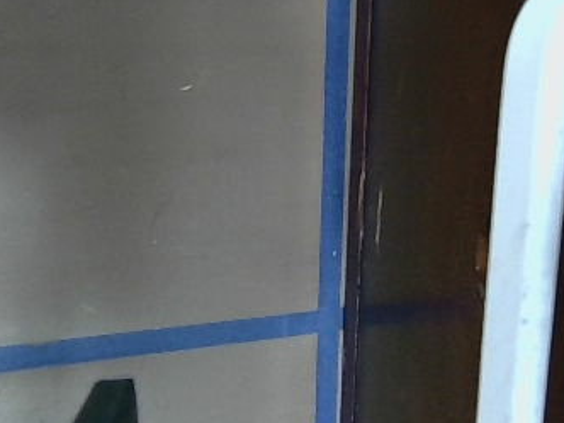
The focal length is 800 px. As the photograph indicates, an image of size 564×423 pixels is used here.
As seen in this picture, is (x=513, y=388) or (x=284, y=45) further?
(x=284, y=45)

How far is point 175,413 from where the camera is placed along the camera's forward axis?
0.339 m

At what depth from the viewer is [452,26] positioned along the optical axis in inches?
9.48

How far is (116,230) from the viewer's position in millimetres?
312

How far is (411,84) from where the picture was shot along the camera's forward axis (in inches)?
10.59

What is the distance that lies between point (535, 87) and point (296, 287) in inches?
8.14

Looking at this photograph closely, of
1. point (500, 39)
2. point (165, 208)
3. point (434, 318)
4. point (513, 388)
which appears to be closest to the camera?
point (513, 388)

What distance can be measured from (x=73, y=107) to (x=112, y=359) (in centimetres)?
10.2

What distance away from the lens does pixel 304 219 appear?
0.332 metres

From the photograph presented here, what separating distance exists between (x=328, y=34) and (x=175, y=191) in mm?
86

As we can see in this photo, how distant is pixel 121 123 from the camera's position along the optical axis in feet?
0.987

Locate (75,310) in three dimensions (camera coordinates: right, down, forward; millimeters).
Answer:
(-80, 38, 316)

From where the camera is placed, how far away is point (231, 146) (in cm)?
31.5

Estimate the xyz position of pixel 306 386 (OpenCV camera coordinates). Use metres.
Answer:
(0.011, 0.076, 0.353)

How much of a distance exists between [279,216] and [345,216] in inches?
1.07

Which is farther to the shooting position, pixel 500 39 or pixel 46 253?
pixel 46 253

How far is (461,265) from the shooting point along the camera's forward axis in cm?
25.0

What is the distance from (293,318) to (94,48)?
0.136 meters

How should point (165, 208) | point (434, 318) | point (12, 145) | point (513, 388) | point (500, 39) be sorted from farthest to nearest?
point (165, 208) > point (12, 145) > point (434, 318) > point (500, 39) > point (513, 388)

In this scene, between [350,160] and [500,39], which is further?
[350,160]

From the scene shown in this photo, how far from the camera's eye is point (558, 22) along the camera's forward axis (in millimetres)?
141

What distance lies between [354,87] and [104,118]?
3.80 inches

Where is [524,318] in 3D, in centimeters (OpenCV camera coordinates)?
(4.8, 2.1, 15.8)
